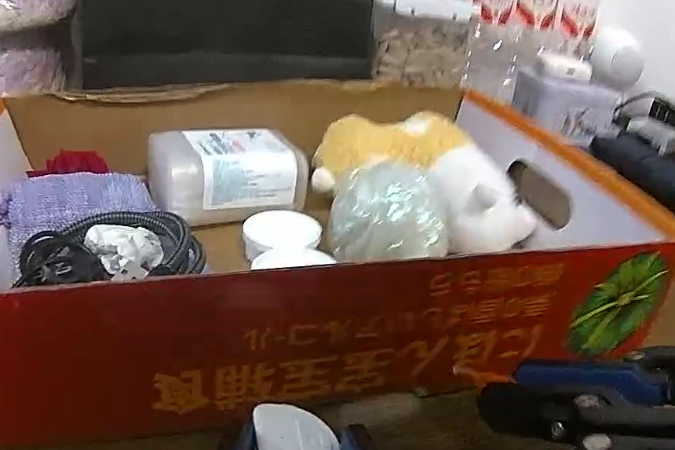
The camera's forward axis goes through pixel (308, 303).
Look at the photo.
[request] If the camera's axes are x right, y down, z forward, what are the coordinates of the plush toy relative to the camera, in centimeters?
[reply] 9.0, -5.6, 31.3
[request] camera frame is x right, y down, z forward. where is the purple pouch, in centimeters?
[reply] -12.2, -4.5, 29.1
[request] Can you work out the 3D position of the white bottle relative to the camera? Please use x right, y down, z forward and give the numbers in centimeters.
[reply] -4.1, -6.4, 31.7
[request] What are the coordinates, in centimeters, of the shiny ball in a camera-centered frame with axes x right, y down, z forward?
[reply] 4.1, -3.4, 28.5
